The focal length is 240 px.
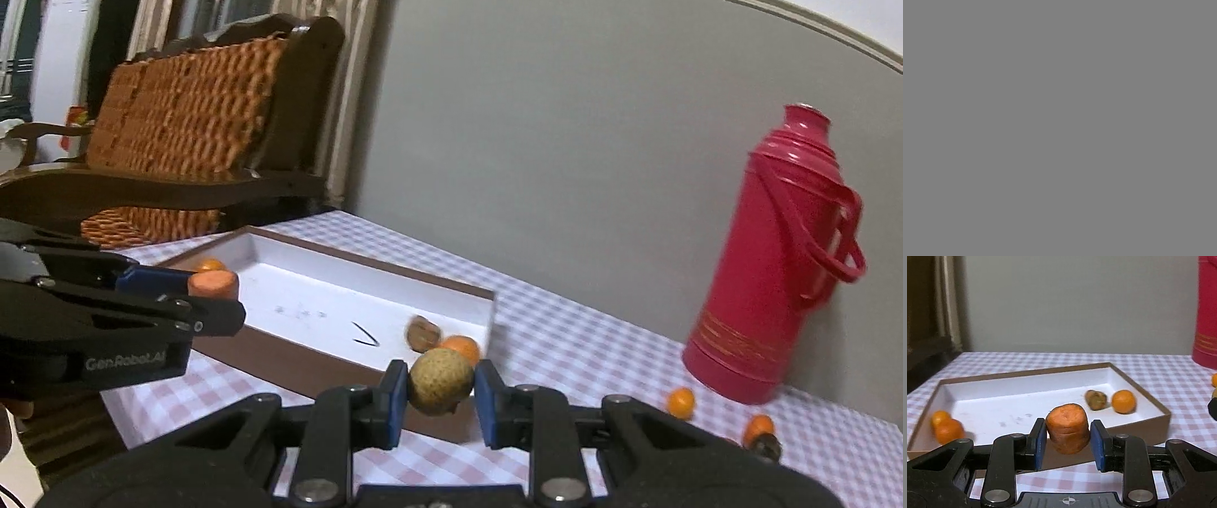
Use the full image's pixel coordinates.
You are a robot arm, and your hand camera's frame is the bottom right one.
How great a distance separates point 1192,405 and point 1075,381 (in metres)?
0.225

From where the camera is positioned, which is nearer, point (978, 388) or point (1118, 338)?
point (978, 388)

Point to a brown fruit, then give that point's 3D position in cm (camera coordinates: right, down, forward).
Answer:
[1096, 399], at (5.4, 2.8, 38.3)

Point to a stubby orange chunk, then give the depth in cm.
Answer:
[1067,428], 14.7 cm

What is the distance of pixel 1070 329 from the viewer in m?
0.705

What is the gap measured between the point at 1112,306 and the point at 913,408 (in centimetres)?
56.5

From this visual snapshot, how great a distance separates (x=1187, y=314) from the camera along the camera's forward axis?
623 millimetres

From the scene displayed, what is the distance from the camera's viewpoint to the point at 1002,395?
1.460ft

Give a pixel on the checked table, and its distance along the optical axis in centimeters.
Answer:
(1167, 369), 54.3 centimeters

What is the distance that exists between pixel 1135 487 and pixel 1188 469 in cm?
2.2

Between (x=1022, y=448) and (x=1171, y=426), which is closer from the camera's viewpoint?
(x=1022, y=448)

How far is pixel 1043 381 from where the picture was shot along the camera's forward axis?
45.4 cm

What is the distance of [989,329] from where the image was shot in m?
0.751

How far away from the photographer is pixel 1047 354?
2.233 feet

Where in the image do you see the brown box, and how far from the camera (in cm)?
(1154,406), 32.9 cm

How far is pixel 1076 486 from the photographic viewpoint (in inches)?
9.89

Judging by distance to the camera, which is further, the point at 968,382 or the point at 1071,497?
the point at 968,382

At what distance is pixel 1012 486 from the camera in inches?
2.76

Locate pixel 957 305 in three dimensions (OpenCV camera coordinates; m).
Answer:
(-0.353, -0.249, 0.737)

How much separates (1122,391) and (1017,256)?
1.708 feet

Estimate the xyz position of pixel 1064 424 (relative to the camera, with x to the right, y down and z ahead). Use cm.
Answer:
(0.1, 2.6, 14.8)
